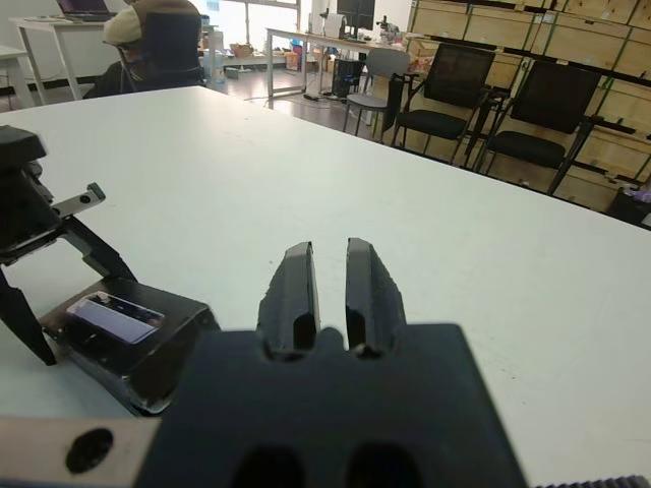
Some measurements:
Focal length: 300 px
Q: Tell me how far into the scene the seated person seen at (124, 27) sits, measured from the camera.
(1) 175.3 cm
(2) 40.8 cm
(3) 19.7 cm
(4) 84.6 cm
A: 1
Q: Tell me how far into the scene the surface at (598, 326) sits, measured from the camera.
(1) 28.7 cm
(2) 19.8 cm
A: 1
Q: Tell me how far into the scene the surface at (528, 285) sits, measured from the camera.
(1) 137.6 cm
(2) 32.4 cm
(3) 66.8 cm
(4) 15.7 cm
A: 2
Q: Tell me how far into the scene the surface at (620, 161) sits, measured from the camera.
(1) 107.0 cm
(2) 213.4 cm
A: 2
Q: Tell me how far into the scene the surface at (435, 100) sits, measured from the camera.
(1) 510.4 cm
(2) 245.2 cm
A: 2
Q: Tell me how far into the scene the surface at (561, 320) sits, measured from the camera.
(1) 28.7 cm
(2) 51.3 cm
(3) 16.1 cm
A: 1
